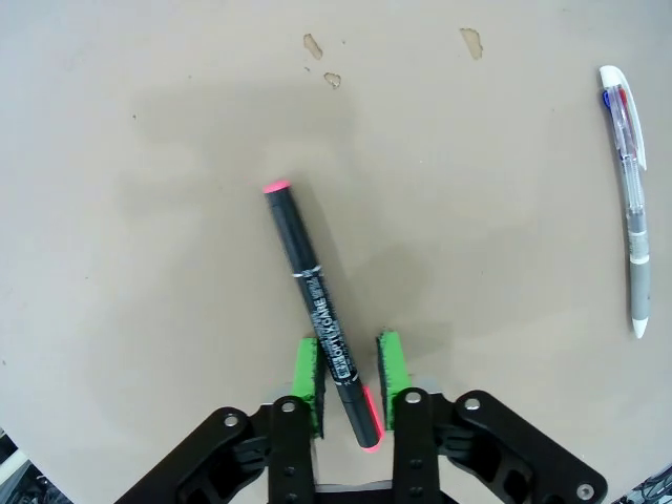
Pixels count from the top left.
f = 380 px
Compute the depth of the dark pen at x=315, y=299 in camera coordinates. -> Approximately 14.1 cm
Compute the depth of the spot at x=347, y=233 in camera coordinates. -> Approximately 14.3 cm
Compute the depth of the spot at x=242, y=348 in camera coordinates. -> Approximately 15.9 cm
